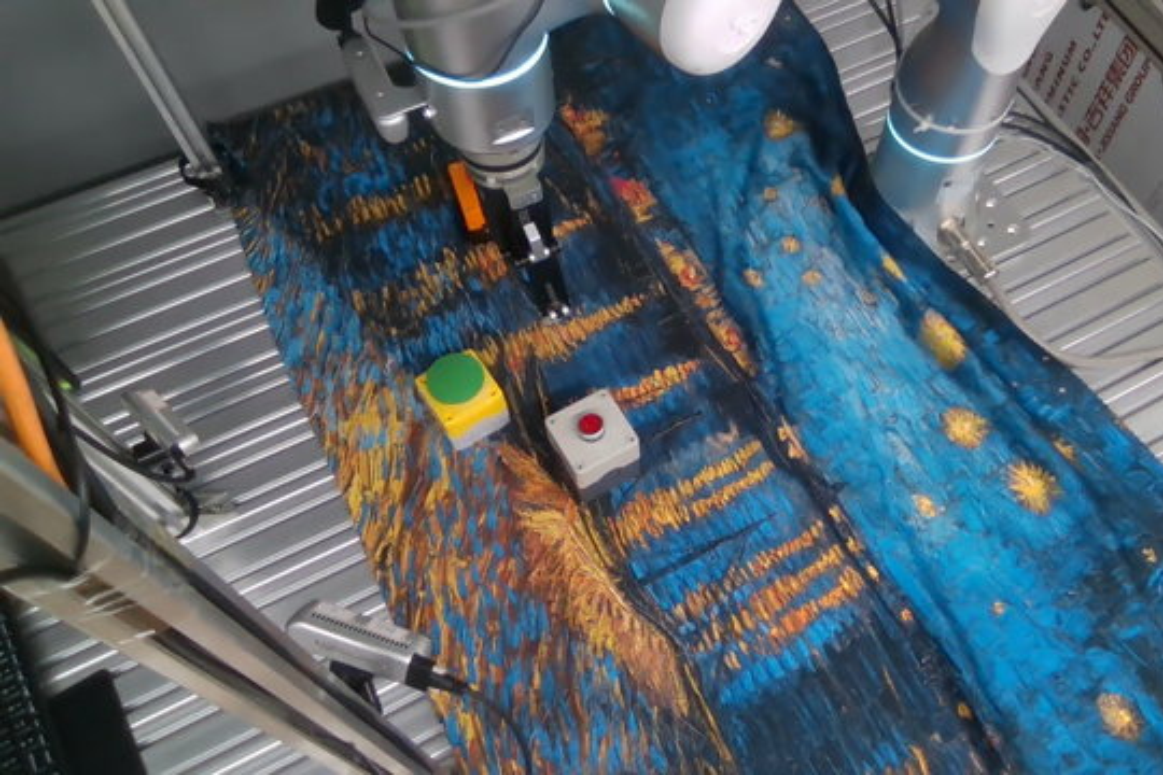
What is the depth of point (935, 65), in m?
0.989
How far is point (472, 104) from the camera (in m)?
0.700
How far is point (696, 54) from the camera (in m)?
0.637
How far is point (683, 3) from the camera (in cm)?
61.1
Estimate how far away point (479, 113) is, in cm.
70.7
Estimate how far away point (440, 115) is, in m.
0.722
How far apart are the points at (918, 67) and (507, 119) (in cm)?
48.6
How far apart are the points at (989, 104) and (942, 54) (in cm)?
7.8
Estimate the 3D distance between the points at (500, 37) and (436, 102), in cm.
8.4
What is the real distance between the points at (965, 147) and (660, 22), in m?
0.540
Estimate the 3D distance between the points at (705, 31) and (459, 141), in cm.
21.8
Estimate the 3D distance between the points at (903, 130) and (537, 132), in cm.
48.6
